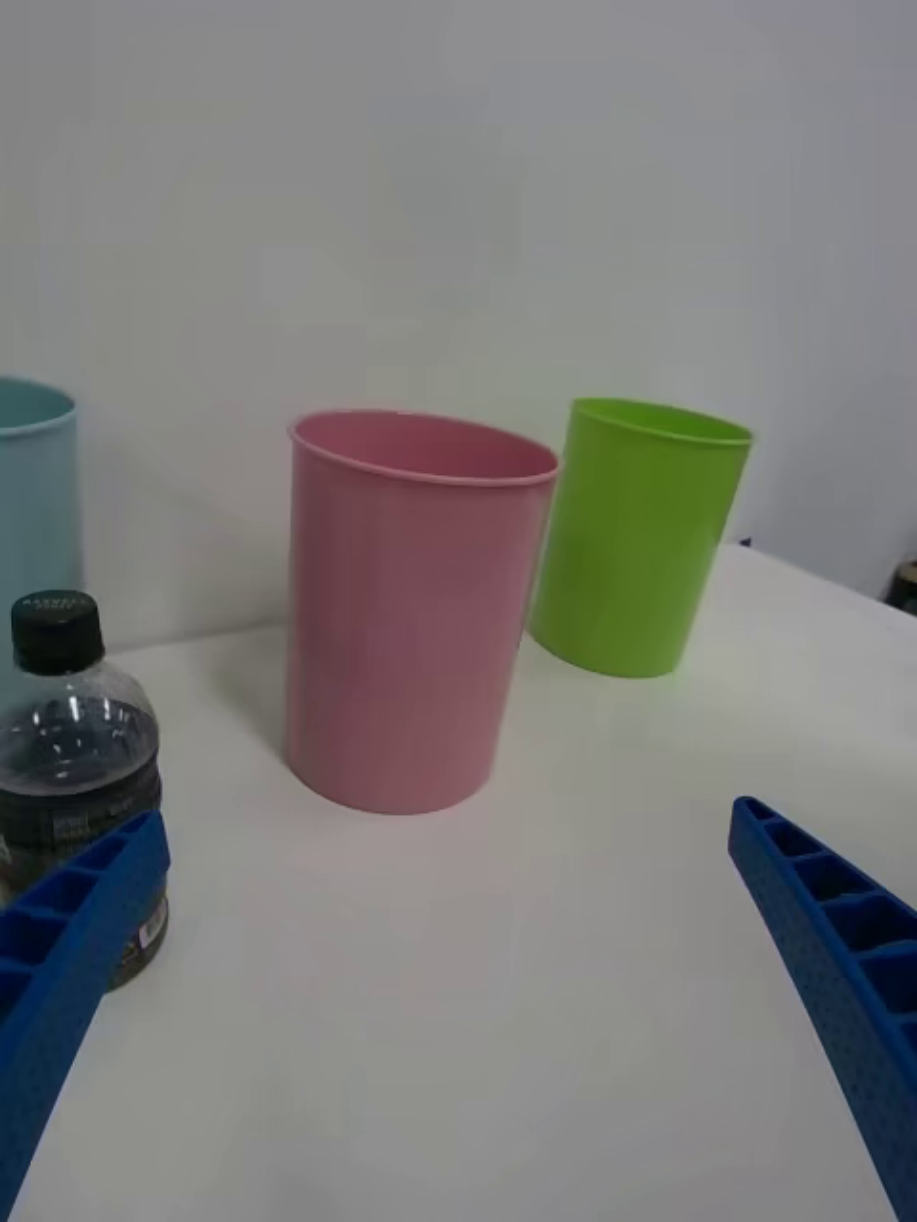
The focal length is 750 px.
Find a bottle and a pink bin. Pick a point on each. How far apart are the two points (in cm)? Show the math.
Bottle: pixel (77, 764), depth ≈ 28.7 cm
Pink bin: pixel (411, 611), depth ≈ 40.6 cm
Gap across the image ≈ 13.5 cm
Depth gap = 40.6 - 28.7 = 11.9 cm
Total distance = √(gap across the image² + depth gap²) = √(13.5² + 11.9²) = 18.0 cm
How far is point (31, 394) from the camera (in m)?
0.440
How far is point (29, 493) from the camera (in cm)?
37.0
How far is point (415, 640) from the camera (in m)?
0.414
